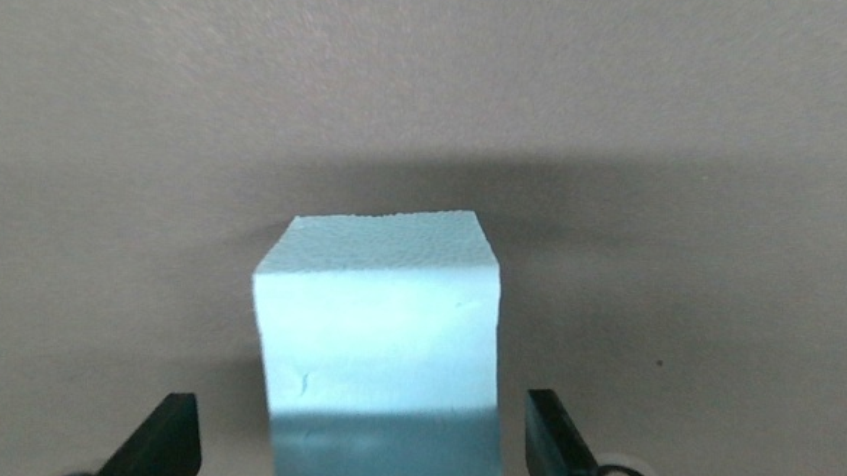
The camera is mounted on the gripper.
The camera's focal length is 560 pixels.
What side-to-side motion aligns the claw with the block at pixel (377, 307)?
To line the gripper up with the block at pixel (377, 307), it needs to move 0.006m right.
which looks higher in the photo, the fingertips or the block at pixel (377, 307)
The block at pixel (377, 307) is higher in the photo.
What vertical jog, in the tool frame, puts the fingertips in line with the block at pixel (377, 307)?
To line the gripper up with the block at pixel (377, 307) in its own frame, it must move 0.046m up.
